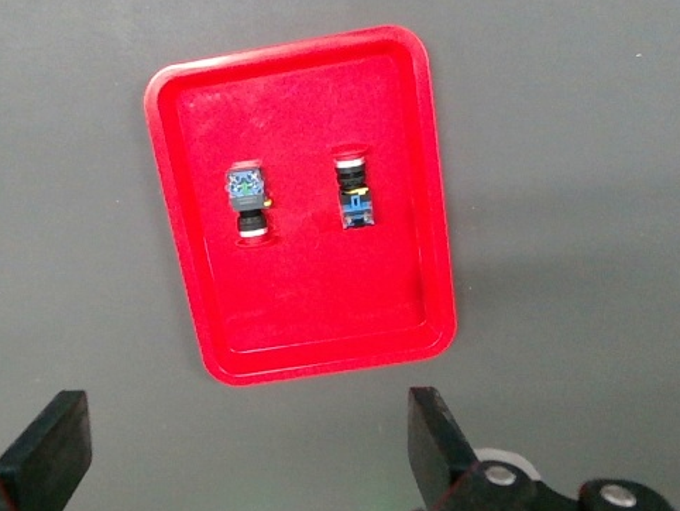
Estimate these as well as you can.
What's the spacing between the jaw tips and the red tray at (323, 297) (meters)? Answer: 0.421 meters.
